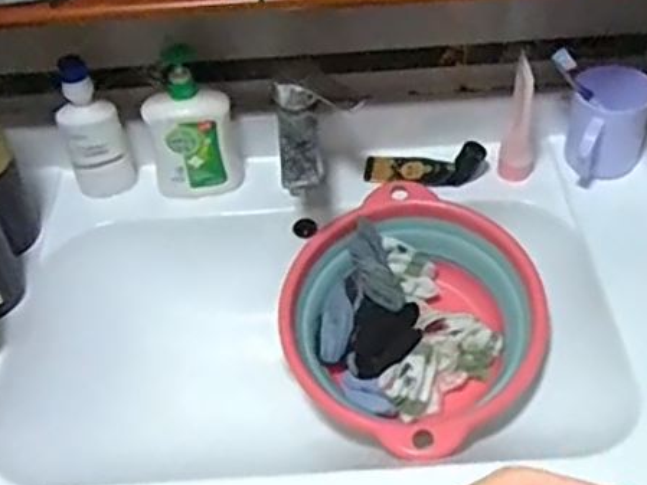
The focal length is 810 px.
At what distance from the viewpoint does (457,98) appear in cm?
98.0

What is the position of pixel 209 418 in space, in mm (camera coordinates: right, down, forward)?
(-141, 217, 1014)

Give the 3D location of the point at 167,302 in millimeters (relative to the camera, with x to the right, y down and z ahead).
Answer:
(-190, 73, 990)

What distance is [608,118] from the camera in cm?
86.7

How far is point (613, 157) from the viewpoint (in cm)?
90.8

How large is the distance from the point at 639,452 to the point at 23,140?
77.2cm

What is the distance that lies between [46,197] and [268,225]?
0.28m

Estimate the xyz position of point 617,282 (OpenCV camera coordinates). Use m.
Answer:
(0.307, 0.041, 0.843)

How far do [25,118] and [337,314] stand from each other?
45.2cm

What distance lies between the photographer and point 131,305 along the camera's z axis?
982mm

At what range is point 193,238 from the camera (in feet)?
3.17

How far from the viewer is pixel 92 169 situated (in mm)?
960

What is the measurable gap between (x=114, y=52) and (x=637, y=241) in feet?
2.11

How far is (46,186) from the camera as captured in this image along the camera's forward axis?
3.297ft

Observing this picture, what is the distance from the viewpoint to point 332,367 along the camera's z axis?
0.90 metres

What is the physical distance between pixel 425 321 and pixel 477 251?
101 millimetres

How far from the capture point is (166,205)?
94.3 cm

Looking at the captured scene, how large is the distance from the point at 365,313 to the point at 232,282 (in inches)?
7.11
